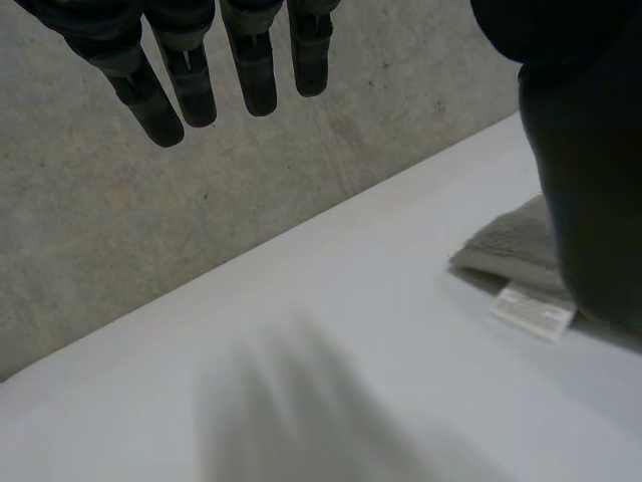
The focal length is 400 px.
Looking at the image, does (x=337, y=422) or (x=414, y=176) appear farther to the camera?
(x=414, y=176)

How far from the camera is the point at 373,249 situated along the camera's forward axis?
433 mm

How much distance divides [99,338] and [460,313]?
45.4cm

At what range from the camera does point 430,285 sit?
1.067ft

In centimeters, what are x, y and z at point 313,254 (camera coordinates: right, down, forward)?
(-1.0, 1.3, 48.6)

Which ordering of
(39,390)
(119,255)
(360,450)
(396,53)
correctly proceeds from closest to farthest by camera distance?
(360,450) < (39,390) < (119,255) < (396,53)

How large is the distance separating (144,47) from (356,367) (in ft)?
1.567

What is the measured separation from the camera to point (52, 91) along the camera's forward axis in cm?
47.4

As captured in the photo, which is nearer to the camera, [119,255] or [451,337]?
[451,337]

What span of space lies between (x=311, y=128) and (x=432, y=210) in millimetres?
243

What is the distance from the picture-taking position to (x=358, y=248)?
17.75 inches

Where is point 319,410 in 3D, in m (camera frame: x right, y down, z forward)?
(-0.002, 0.102, 0.240)

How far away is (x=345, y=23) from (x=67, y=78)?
38.9cm

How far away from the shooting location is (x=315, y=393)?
25.6cm

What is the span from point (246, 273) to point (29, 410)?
0.265m

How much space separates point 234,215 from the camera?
58.3 centimetres

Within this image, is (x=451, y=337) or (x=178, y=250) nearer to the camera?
(x=451, y=337)

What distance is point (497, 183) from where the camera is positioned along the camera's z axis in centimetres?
47.2

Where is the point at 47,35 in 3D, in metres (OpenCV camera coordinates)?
(-0.324, -0.247, 0.461)

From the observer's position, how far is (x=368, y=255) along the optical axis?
1.391 feet

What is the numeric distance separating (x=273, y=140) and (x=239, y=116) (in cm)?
5.8

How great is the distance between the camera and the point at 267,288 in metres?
0.444

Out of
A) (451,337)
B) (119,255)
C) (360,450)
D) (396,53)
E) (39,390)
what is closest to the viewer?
(360,450)
